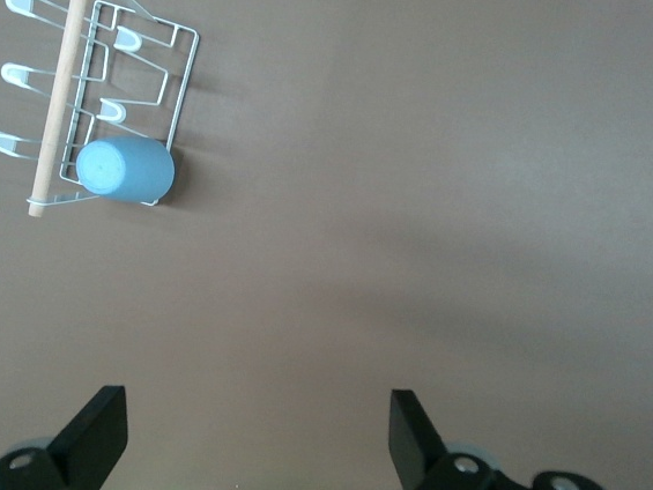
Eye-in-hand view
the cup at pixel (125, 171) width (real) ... 66 millimeters
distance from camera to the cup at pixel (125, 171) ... 442 millimeters
